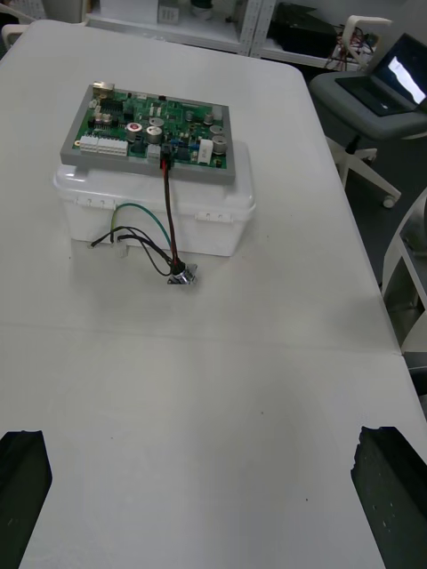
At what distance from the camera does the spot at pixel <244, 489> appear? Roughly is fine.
approx. 14 in
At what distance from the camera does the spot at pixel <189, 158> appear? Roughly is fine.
approx. 16 in
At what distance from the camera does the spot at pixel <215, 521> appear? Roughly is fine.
approx. 13 in
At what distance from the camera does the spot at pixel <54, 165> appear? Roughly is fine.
approx. 23 in
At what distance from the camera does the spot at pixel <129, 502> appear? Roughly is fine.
approx. 13 in
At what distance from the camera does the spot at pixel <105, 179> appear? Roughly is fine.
approx. 16 in
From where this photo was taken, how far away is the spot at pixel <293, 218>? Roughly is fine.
approx. 24 in
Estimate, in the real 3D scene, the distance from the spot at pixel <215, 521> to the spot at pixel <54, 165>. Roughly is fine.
approx. 22 in
